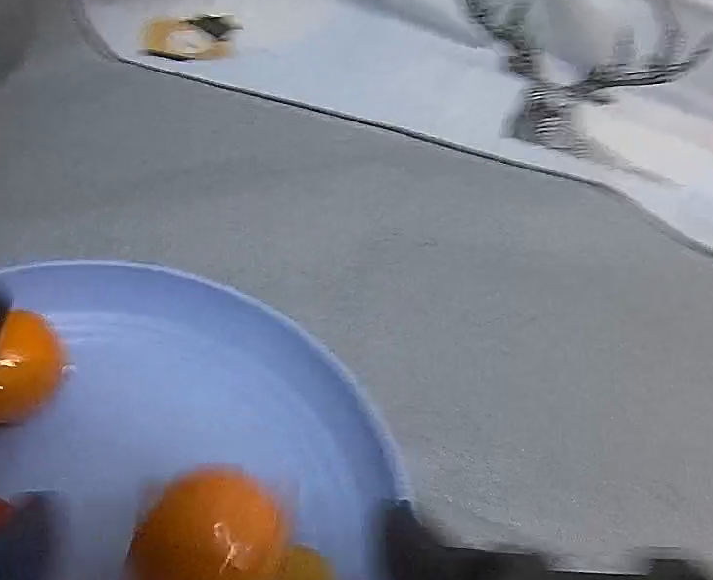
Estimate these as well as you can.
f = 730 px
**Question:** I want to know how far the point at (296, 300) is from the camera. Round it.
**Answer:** 29 centimetres

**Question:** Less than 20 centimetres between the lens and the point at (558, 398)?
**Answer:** nope

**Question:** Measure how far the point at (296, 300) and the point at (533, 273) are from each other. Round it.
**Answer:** 11 centimetres

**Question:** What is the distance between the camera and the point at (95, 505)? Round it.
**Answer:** 20 centimetres

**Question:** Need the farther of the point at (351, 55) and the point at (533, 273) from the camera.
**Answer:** the point at (351, 55)

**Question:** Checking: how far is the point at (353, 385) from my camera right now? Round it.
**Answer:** 23 centimetres

